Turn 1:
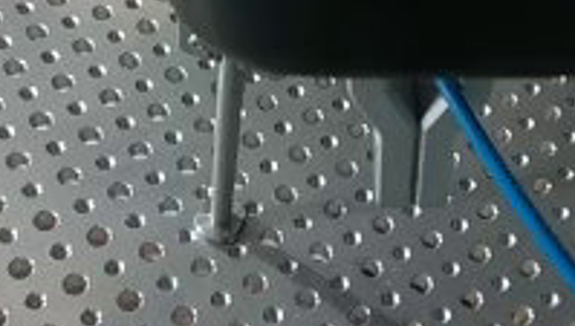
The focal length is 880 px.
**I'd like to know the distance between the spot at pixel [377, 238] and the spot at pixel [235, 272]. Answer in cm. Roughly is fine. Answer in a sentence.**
The real-world distance between the spot at pixel [377, 238] and the spot at pixel [235, 272] is approximately 6 centimetres.

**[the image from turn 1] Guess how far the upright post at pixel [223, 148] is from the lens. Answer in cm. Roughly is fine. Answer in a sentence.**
The distance between the lens and the upright post at pixel [223, 148] is 29 centimetres.

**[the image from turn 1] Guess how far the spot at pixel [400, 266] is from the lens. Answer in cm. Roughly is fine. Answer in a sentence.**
Looking through the camera, the spot at pixel [400, 266] is about 34 centimetres away.

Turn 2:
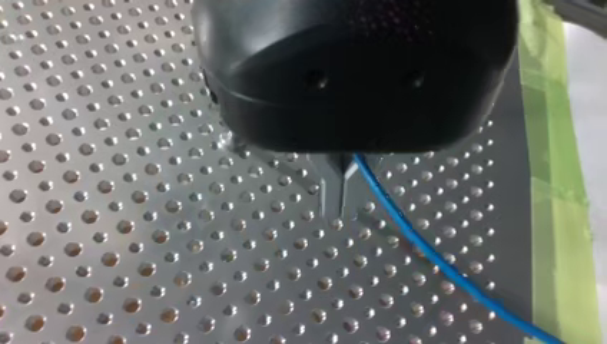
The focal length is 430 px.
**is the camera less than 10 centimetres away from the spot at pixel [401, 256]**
no

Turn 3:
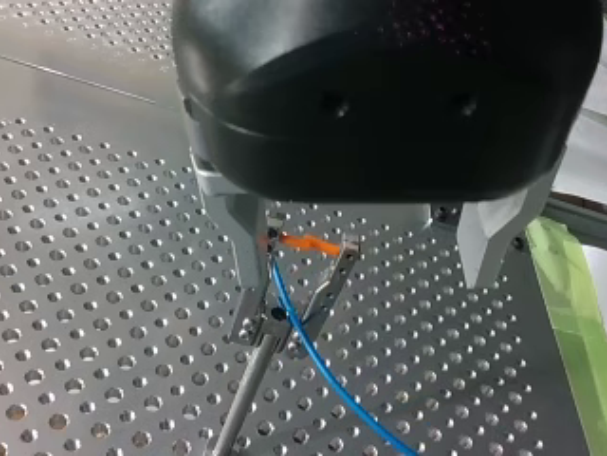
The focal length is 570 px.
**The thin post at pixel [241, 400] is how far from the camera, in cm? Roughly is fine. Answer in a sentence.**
The range from the camera to the thin post at pixel [241, 400] is 25 centimetres.

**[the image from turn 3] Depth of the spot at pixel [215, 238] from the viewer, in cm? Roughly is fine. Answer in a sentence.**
Seen from the camera, the spot at pixel [215, 238] lies at a depth of 40 centimetres.

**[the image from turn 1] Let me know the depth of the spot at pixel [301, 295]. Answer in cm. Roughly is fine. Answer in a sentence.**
In camera coordinates, the spot at pixel [301, 295] has a depth of 33 centimetres.

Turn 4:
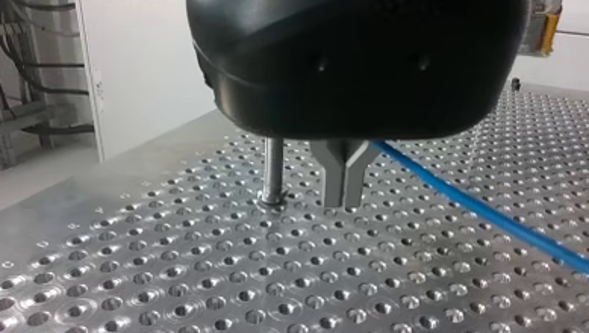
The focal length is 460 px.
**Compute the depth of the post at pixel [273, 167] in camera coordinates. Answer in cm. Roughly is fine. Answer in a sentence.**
From the look of it, the post at pixel [273, 167] is 28 centimetres from the camera.

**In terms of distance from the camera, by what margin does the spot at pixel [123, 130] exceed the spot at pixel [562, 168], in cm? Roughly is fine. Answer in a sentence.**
The spot at pixel [123, 130] is more remote from the camera than the spot at pixel [562, 168] by 126 centimetres.

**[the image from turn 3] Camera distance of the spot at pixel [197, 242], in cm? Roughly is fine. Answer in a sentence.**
The spot at pixel [197, 242] is at a depth of 39 centimetres.

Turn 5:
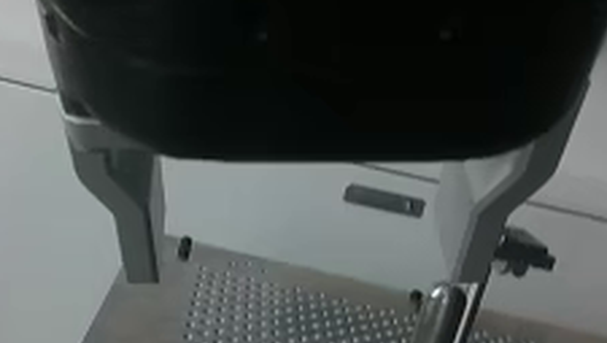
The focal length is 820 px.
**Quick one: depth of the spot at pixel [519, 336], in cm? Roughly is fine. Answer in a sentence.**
Seen from the camera, the spot at pixel [519, 336] lies at a depth of 71 centimetres.

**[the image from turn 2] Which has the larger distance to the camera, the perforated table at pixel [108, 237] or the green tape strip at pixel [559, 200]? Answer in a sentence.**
Checking the perforated table at pixel [108, 237] against the green tape strip at pixel [559, 200], the farther from the camera turns out to be the green tape strip.

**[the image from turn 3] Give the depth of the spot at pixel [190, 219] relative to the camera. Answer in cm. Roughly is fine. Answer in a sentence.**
From where the picture was taken, the spot at pixel [190, 219] is about 40 centimetres away.

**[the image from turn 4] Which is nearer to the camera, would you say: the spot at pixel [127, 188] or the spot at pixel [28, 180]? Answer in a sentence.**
Of the spot at pixel [127, 188] and the spot at pixel [28, 180], the camera is closer to the spot at pixel [127, 188].

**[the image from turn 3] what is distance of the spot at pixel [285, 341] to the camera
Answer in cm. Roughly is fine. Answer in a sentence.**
From the look of it, the spot at pixel [285, 341] is 22 centimetres from the camera.

